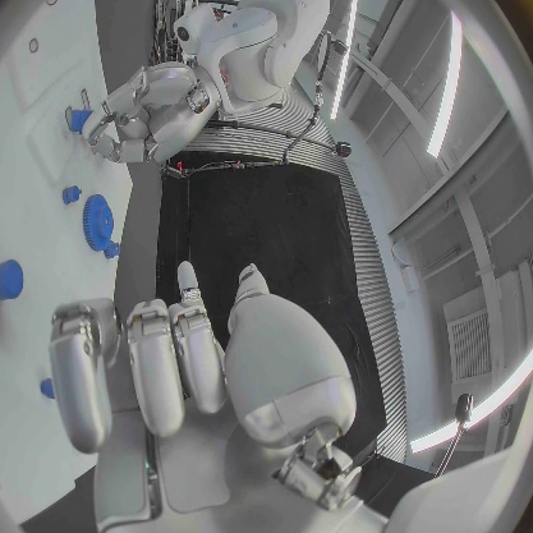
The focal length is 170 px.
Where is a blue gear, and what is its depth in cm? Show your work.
Pixel: (97, 217)
Edge pixels: (98, 194), (98, 251)
Size in the image = 251 - 194 = 57 px
Actual size: about 6.0 cm
Depth = focal length * actual size / size in the image = 170 * 6.0 / 57 = 17.9 cm
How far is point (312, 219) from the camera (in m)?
1.165
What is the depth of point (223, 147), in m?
1.085
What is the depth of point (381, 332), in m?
1.167
